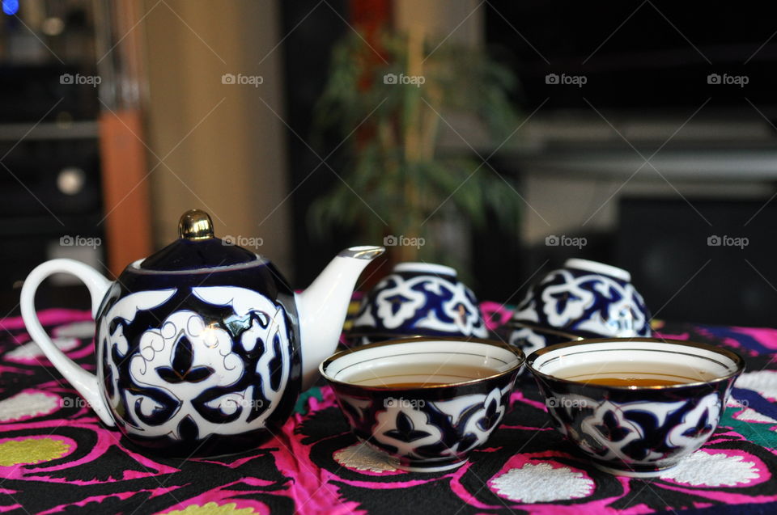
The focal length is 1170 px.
distance from the teapot lid at pixel (197,247) to the teapot at pixel (201,342) is roughly 6 centimeters
The actual distance between pixel (239,374) and pixel (632,434) is close to 21 centimeters.
The camera depth at the teapot at pixel (201,342) is 61 centimeters.
The camera's distance to the teapot lid at pixel (197,247) comes out to 65 centimeters.
Pixel (632,434) is at a depth of 57 centimeters.
The camera sees pixel (677,432) at a depth of 57 centimeters.
Between pixel (154,341) and pixel (677,432), the distance is 27 centimeters.
The z-distance from the camera to pixel (239,374) is 62 centimeters.
